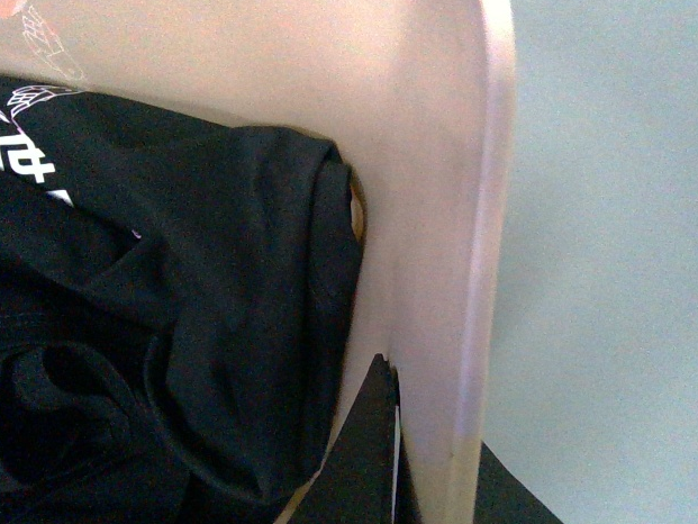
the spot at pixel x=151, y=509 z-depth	20.2 centimeters.
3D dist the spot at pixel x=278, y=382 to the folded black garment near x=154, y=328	7.3 centimeters.
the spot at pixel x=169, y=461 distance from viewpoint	20.3 centimeters.
